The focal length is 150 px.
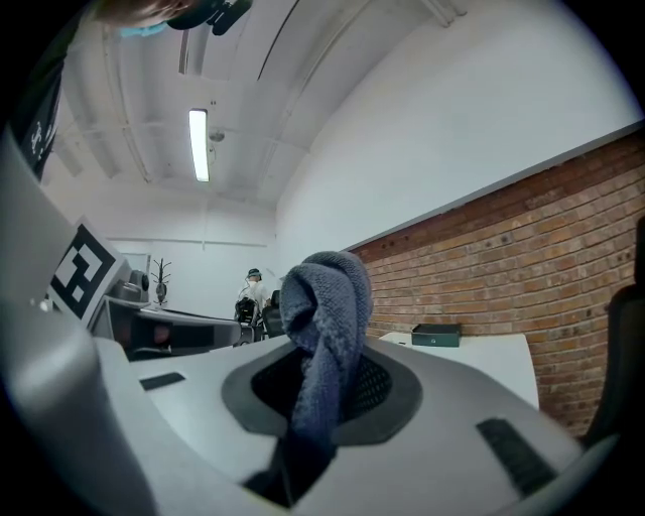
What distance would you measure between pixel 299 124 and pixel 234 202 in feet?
7.36

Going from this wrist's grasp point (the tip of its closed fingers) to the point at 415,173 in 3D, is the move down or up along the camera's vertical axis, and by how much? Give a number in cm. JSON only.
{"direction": "up", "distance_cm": 53.0}

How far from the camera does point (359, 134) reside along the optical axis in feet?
3.58

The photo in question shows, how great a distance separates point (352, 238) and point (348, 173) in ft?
1.93

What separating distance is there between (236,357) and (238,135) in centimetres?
266.9

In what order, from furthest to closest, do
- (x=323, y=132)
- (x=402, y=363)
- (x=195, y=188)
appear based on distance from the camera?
1. (x=195, y=188)
2. (x=323, y=132)
3. (x=402, y=363)

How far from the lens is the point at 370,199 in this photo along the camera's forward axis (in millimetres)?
1024

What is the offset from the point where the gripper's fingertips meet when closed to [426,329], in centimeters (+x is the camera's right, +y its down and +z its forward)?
(55.7, 33.5, 59.4)

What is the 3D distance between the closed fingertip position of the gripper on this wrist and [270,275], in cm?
318.2

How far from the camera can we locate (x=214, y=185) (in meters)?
2.49

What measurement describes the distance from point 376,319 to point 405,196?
3.008ft

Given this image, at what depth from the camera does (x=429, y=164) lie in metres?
0.65

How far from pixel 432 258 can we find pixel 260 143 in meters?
2.57

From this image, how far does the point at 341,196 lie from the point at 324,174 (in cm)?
49.2

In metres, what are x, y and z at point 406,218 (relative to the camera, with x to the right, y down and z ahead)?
(0.459, -0.229, 0.797)

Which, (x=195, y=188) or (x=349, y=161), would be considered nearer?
(x=349, y=161)

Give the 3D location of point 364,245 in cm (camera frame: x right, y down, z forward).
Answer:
(32.5, -11.0, 127.5)

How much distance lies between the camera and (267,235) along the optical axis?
3.24 meters

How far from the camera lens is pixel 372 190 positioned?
1.01 meters

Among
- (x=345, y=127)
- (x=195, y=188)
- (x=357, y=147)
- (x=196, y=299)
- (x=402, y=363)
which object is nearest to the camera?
(x=402, y=363)

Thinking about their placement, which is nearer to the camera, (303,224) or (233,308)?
(303,224)

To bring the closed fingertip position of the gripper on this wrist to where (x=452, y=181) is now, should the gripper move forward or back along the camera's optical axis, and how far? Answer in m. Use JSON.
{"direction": "forward", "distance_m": 0.460}

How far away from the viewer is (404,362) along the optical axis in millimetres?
63

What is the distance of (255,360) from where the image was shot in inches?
2.52

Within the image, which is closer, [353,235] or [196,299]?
[353,235]

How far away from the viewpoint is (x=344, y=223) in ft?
4.19

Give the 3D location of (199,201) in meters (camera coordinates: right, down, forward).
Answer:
(-2.700, -1.216, 2.564)
